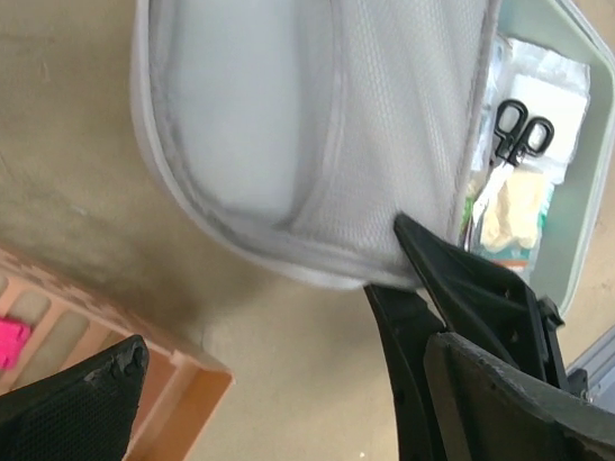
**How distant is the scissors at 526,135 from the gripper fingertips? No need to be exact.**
About 0.35 m.

